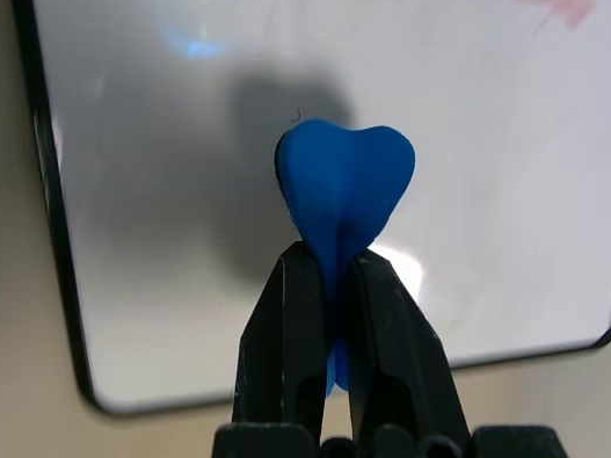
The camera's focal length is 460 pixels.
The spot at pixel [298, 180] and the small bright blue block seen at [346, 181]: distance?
1.2 centimeters

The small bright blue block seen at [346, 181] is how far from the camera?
11.5 centimeters

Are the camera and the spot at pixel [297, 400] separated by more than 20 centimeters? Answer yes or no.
no

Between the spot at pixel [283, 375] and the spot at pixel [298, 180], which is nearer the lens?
the spot at pixel [283, 375]

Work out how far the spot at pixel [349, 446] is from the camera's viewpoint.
7.0 centimeters

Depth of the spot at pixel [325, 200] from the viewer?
11.3 centimeters

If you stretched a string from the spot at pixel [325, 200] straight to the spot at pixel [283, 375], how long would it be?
4.8 centimeters

